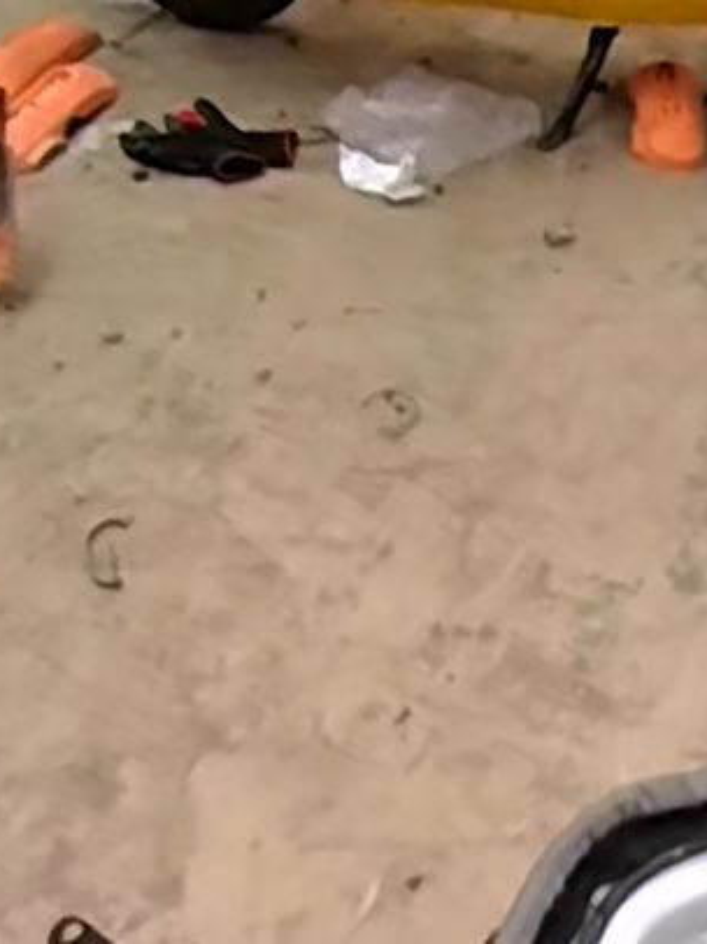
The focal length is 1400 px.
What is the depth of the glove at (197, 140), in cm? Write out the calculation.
Edges: (118, 134), (291, 167)
Actual size ≈ 23.1 cm
Size in pixels = sqrt((291 - 118)^2 + (167 - 134)^2) = 176 px
Depth = focal length * actual size / size in pixels = 1400 * 23.1 / 176 = 183.8 cm
